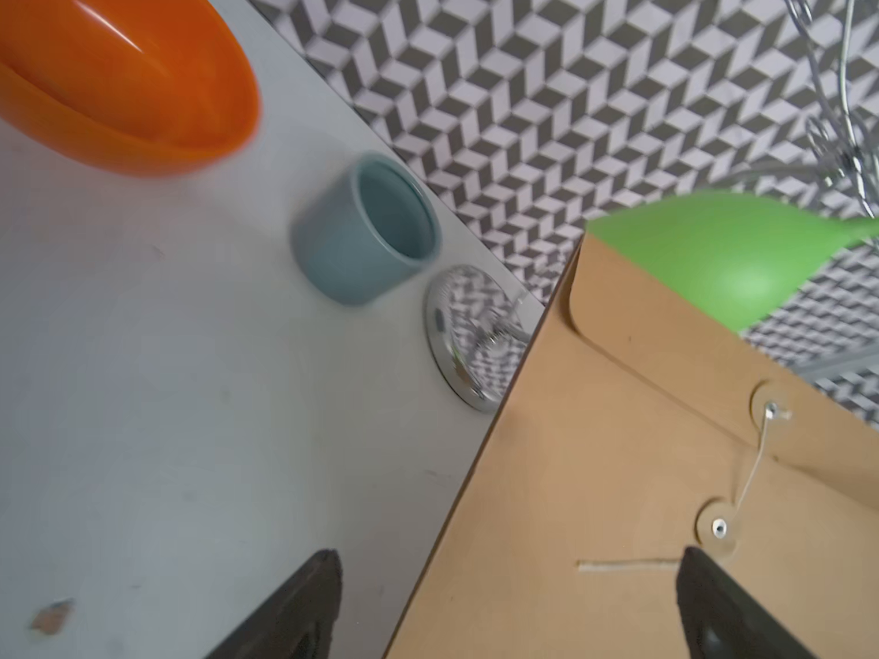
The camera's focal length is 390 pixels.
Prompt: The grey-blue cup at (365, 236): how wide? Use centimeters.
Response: Around 11.3 centimeters.

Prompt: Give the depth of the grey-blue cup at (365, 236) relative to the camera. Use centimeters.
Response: Around 26.5 centimeters.

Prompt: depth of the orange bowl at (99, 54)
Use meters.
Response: Around 0.227 meters.

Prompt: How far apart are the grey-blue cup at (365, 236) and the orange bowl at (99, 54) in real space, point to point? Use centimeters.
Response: Around 17.6 centimeters.

